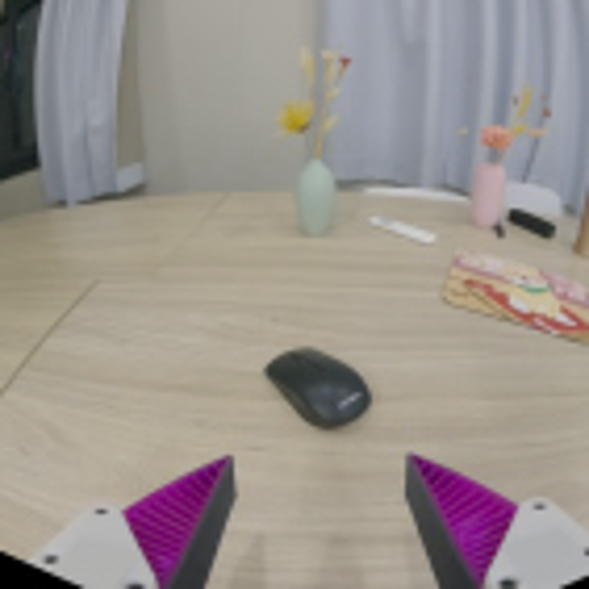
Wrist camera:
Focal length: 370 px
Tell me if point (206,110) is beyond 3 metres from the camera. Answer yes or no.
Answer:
No
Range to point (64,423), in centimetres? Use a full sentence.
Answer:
Measured from the camera, point (64,423) is 28.7 centimetres away.
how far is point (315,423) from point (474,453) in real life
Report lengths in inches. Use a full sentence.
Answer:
A string stretched from point (474,453) to point (315,423) would measure 5.4 inches.
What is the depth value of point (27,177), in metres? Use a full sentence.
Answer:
Point (27,177) appears at a camera distance of 1.327 metres.
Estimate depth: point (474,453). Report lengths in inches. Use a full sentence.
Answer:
From where the picture was taken, point (474,453) is about 10.1 inches away.
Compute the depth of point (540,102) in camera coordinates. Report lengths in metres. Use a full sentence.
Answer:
In camera coordinates, point (540,102) has a depth of 1.010 metres.
